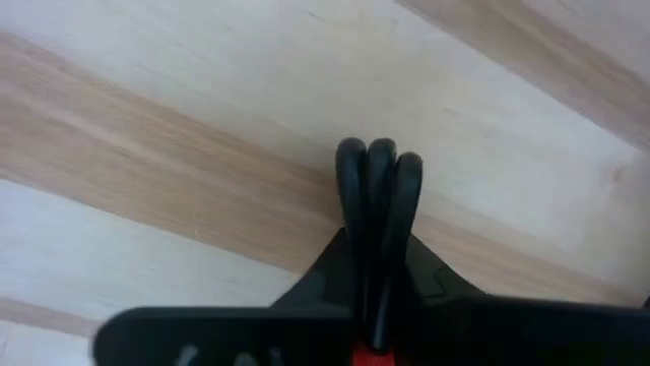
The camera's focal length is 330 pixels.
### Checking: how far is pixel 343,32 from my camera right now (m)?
About 0.098 m.

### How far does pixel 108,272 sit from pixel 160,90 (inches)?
About 2.5 in.

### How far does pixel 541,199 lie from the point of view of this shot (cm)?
About 12.0 cm.

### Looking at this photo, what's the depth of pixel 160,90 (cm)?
About 9.6 cm.

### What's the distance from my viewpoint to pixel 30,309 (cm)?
About 10.8 cm.

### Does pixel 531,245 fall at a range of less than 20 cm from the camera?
Yes.

